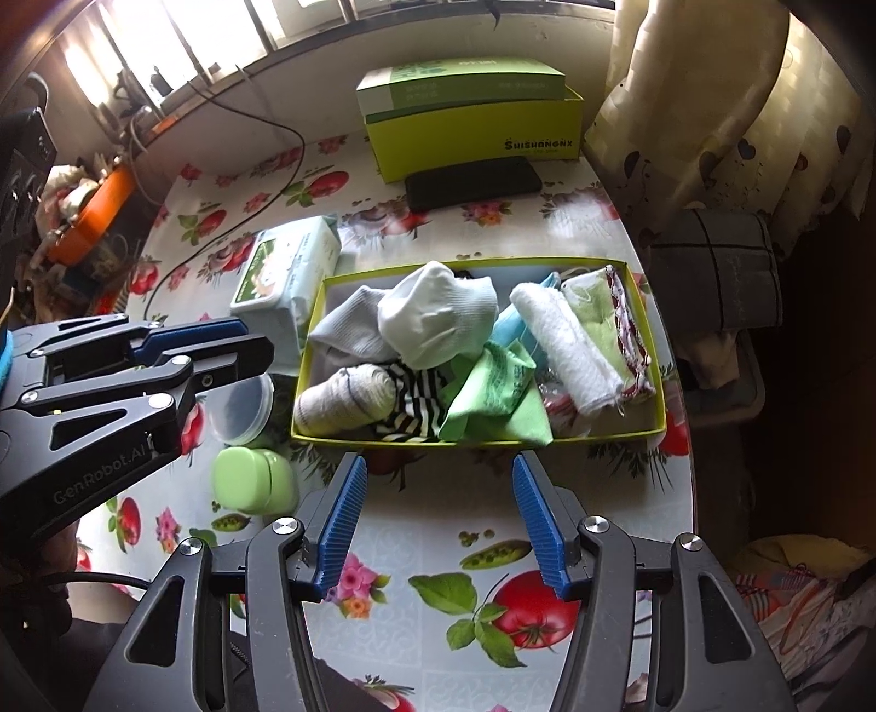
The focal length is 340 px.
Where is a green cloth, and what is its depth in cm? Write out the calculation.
Pixel: (494, 396)
Opposite edges: (495, 440), (500, 346)
Size in the image = sqrt((500 - 495)**2 + (440 - 346)**2) = 94 px
True size ~ 6.6 cm
Distance from the camera = focal length * true size / size in the image = 340 * 6.6 / 94 = 23.9 cm
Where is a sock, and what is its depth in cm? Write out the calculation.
Pixel: (357, 396)
Opposite edges: (334, 373), (352, 429)
Size in the image = sqrt((352 - 334)**2 + (429 - 373)**2) = 59 px
True size ~ 4.2 cm
Distance from the camera = focal length * true size / size in the image = 340 * 4.2 / 59 = 24.2 cm
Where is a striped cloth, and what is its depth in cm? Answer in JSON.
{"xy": [418, 414], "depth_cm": 23.7}
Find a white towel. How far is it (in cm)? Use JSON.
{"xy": [594, 384], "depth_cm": 19.0}
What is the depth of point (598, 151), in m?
0.35
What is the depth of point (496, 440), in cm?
22.3
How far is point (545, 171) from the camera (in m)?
0.37
